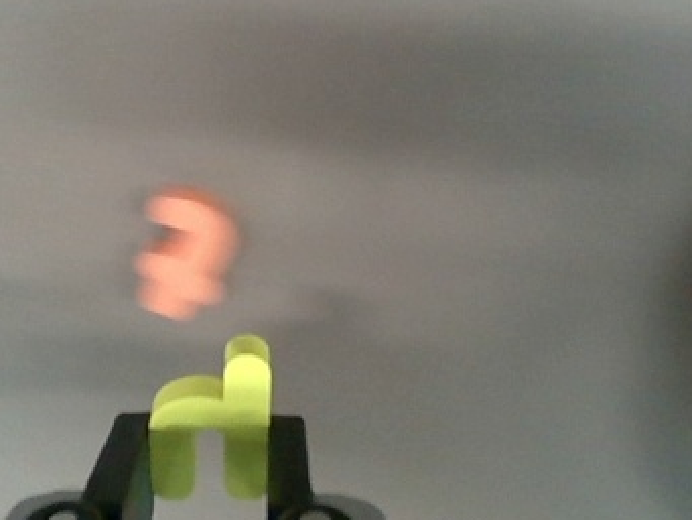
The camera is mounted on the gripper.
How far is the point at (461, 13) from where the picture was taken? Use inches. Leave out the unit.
6.7
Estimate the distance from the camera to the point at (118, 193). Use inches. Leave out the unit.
7.1
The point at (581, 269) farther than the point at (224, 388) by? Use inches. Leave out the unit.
2.0
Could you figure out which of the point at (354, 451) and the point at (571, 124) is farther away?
point at (354, 451)
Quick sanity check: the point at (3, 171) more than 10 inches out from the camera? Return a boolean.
false
